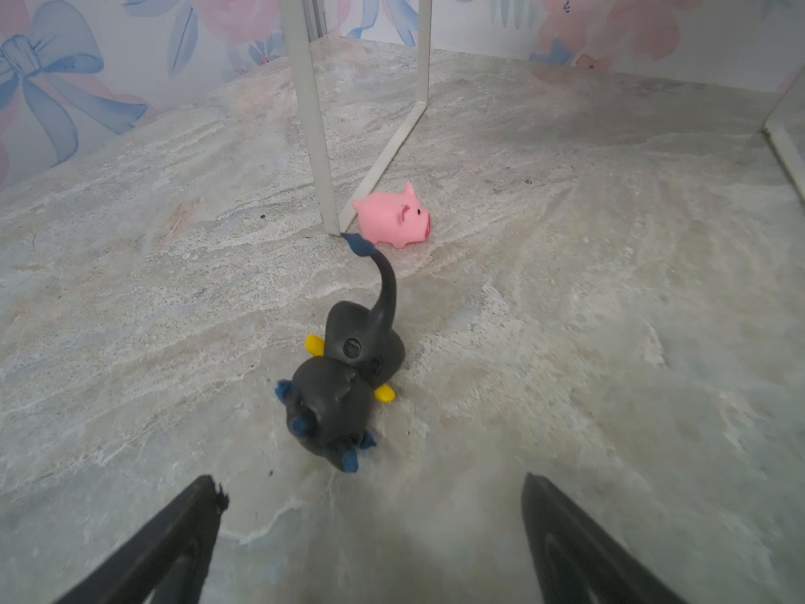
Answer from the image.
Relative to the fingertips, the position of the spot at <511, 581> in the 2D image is lower.
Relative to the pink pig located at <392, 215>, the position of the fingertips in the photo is lower.
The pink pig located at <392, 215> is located 15cm from the end effector's fingertips.
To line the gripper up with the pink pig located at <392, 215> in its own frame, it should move 2cm to the right and 4cm up.
